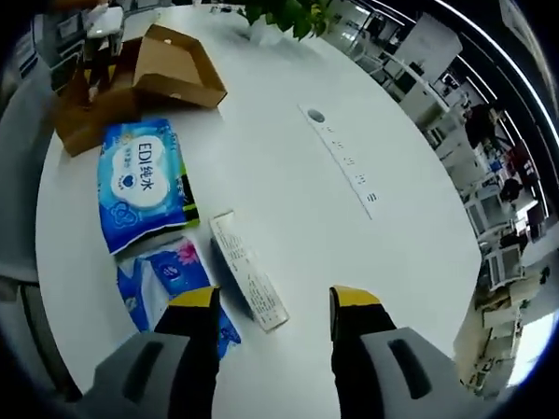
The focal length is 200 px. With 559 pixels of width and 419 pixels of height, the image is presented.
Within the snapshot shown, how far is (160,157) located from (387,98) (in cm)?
86.4

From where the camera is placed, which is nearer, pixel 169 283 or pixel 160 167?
pixel 169 283

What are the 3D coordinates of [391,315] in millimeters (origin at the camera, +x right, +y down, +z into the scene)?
(191, 182, 259)

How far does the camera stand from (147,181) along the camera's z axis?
0.19 meters

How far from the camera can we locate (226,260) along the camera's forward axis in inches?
6.56

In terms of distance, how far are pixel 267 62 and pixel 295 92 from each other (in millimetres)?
165

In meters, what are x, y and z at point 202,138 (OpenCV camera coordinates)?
(-0.122, -0.113, 0.283)

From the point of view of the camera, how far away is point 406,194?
39.4 centimetres

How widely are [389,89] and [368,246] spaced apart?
4.28 metres

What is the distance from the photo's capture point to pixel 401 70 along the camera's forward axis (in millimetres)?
2886

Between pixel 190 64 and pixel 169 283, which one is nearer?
pixel 169 283

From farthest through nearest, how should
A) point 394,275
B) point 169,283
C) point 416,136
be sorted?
point 416,136
point 394,275
point 169,283

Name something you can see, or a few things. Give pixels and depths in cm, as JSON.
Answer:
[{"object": "table", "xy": [348, 253], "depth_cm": 28.1}]

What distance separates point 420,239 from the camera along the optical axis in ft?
1.16

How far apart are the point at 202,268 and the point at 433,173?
71.2cm

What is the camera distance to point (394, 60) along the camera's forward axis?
208.9 centimetres

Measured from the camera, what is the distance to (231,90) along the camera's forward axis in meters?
0.35

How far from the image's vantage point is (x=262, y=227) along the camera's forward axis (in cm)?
25.6
